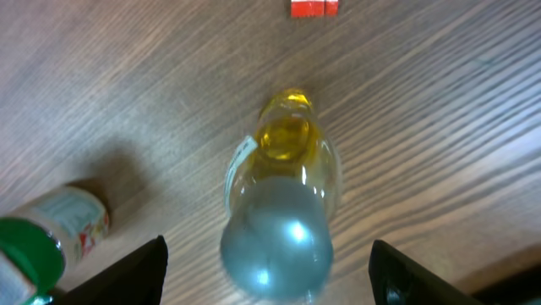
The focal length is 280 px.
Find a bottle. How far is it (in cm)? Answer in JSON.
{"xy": [55, 228], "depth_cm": 20.9}
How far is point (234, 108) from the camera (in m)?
0.224
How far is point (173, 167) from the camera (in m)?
0.245
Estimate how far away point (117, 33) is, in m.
0.215
